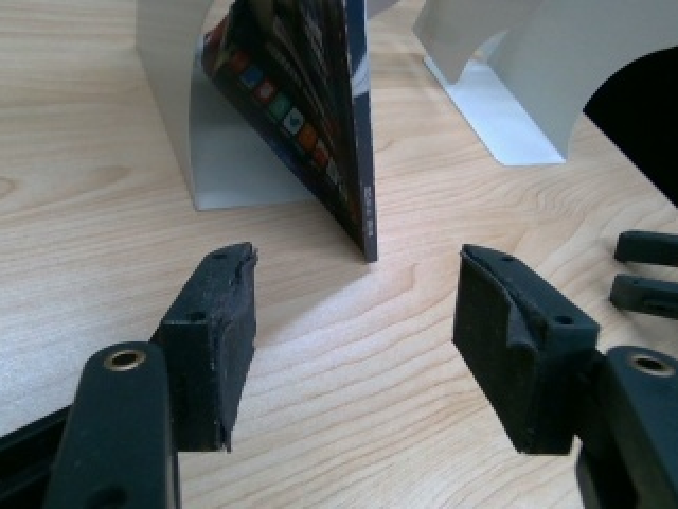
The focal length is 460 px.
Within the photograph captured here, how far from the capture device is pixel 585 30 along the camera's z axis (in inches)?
14.98

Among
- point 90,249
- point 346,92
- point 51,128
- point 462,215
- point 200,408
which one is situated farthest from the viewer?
point 462,215

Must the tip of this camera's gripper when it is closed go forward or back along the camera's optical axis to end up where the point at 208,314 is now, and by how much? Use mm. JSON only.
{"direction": "back", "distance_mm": 41}

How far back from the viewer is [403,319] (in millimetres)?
243

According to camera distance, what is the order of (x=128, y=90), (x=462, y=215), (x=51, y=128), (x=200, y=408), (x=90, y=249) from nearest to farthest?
(x=200, y=408)
(x=90, y=249)
(x=51, y=128)
(x=128, y=90)
(x=462, y=215)

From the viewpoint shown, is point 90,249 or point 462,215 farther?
point 462,215

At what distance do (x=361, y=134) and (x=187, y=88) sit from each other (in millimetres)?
91

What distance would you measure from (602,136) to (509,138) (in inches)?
5.60

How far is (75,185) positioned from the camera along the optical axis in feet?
0.691

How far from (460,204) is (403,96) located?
11.0 centimetres

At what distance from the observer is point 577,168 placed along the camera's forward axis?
414mm

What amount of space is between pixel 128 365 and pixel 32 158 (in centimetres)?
19.4

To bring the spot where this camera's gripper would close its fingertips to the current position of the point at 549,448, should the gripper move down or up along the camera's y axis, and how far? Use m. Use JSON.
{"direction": "down", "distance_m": 0.024}

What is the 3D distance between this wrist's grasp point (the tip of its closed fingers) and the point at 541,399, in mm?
51

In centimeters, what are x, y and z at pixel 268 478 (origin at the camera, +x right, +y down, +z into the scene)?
(-2.7, 8.5, 17.4)

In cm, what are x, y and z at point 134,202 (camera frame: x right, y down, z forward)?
(-10.0, -2.5, 21.8)

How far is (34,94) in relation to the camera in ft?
0.758

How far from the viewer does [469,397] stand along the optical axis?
0.231m

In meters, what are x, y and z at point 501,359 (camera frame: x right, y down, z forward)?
(0.029, 0.019, 0.085)

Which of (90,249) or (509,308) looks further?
(90,249)

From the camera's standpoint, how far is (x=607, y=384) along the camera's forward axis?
0.221 ft

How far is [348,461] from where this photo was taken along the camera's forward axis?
0.190m

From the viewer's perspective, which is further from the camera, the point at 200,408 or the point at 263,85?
the point at 263,85

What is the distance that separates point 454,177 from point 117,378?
0.304 meters

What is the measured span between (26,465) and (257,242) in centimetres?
17.8

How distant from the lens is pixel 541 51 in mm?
413

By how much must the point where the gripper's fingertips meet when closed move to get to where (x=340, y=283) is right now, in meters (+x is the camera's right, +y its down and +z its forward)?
(-0.003, 0.007, 0.126)
